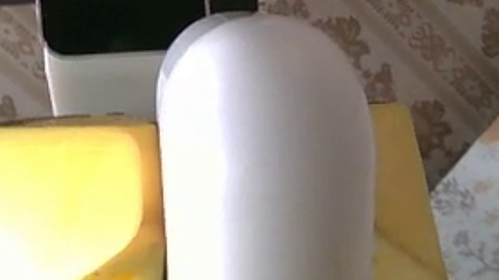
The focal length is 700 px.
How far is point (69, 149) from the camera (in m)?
0.095
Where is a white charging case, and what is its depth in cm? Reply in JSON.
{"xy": [262, 187], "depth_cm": 6.6}
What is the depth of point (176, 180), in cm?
7.1
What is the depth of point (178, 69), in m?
0.072
